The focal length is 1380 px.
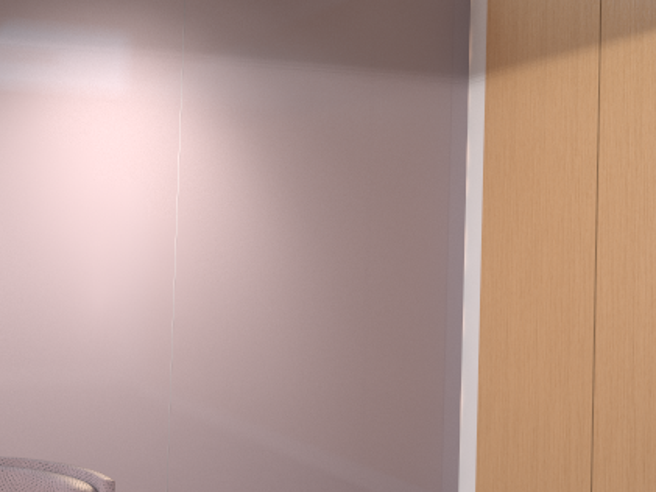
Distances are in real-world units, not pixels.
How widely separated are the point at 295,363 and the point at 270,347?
15 centimetres

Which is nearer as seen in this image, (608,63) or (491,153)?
(608,63)

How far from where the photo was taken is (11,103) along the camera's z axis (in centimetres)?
639

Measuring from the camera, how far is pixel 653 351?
5.63m

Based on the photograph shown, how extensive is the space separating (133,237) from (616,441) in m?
2.43

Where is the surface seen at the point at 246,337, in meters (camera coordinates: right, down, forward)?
(-0.39, 0.44, 6.81)

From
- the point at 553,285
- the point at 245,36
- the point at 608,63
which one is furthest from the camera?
the point at 245,36

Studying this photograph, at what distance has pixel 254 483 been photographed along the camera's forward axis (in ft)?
22.4

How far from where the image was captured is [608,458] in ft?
19.4

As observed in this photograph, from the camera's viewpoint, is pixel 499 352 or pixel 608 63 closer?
pixel 608 63

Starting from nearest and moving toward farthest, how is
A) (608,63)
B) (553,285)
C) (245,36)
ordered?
(608,63), (553,285), (245,36)

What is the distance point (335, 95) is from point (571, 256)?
152 centimetres

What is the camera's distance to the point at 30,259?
253 inches

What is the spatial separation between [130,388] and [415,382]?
1485 millimetres

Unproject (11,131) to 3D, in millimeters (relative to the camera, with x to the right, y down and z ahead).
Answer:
(-1453, -529, 6386)

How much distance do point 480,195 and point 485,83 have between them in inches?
22.8

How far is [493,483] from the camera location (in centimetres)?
688

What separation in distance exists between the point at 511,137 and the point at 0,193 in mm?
2458

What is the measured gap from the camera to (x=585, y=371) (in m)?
6.11

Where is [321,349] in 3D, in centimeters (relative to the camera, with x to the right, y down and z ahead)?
(-3, 52, 695)

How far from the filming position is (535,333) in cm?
653

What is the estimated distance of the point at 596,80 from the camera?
6.08 m
